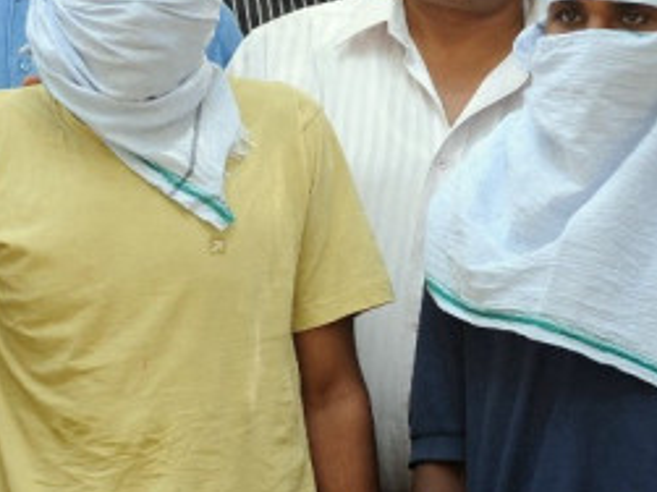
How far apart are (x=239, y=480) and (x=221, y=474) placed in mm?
38

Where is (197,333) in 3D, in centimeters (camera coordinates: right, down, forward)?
(-21, 14, 857)

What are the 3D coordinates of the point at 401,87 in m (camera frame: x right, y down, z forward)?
(0.14, -0.30, 10.08)

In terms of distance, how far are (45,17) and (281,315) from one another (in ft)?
2.28

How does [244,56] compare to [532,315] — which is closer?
[532,315]

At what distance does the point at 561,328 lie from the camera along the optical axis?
27.9ft

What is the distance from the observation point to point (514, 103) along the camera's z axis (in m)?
9.90

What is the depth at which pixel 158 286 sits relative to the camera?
8562 mm

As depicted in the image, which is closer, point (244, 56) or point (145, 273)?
point (145, 273)

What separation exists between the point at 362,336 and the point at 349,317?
78cm

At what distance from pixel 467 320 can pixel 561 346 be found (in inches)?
7.6

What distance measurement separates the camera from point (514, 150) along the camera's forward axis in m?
9.01

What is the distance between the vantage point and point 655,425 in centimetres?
848

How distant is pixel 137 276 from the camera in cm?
857

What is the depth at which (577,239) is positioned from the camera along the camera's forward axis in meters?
8.67

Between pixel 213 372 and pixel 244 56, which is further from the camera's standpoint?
pixel 244 56

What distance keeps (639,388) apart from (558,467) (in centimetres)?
19

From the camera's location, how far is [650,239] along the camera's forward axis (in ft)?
28.7

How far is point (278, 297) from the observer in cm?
871

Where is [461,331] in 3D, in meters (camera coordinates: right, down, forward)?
(0.22, 0.14, 8.83)

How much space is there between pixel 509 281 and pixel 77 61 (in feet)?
2.72
